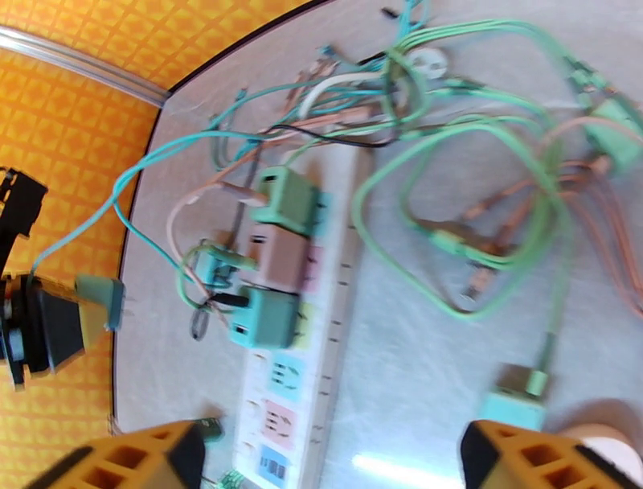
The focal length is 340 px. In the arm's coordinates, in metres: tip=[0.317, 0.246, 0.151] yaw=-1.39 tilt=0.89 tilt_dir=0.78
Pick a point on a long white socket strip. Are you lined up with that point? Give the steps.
Long white socket strip: pixel (337, 322)
Where the gripper would land if lowered vertically: (459, 375)
Error right in the image ≈ -0.086 m
Error up in the image ≈ 0.040 m
Image right, in the arm's axes = (cos(yaw), sin(yaw)) = (cos(-1.39), sin(-1.39)) = (0.180, -0.984)
Image up, in the arm's axes = (-sin(yaw), cos(yaw)) = (0.984, 0.180)
Move = error right × image right + error up × image up = -0.086 × (0.180, -0.984) + 0.040 × (0.984, 0.180) = (0.024, 0.092) m
New position = tip + move = (0.317, 0.246) + (0.024, 0.092) = (0.341, 0.338) m
Length of the move = √(0.024² + 0.092²) = 0.095 m
Lined up (within 0.02 m)? 0.095 ≥ 0.02, so no
